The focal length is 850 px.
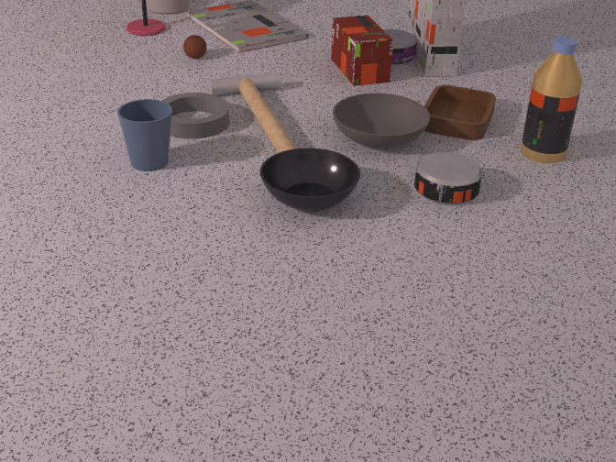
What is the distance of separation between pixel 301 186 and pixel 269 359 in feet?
1.079

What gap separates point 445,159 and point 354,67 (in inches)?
12.68

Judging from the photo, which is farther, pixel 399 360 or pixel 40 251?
pixel 40 251

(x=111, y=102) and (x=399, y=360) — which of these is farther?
(x=111, y=102)

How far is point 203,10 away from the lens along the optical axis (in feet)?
5.376

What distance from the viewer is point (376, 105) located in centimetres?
127.5

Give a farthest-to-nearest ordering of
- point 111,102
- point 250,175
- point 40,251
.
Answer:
point 111,102 → point 250,175 → point 40,251

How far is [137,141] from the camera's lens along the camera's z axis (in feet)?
3.636

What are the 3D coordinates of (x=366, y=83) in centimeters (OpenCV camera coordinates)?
(9.5, -24.0, 139.2)

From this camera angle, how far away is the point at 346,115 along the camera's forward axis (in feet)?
4.113

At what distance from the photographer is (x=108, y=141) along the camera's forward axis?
120.7cm

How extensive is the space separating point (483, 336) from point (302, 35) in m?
0.838

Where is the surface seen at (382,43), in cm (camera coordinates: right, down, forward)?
(11.9, -29.9, 136.1)

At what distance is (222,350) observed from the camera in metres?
0.847

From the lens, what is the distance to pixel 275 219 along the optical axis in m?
1.049

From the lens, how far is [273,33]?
5.077 feet

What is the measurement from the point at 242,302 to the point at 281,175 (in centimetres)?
24.9

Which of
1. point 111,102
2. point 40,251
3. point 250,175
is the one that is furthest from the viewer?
point 111,102

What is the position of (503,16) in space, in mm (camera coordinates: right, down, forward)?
(388, -426, 1690)

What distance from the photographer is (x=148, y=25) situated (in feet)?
5.157

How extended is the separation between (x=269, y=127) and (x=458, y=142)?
27.3 cm

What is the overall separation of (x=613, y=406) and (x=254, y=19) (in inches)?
41.64

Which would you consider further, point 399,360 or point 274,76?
point 274,76
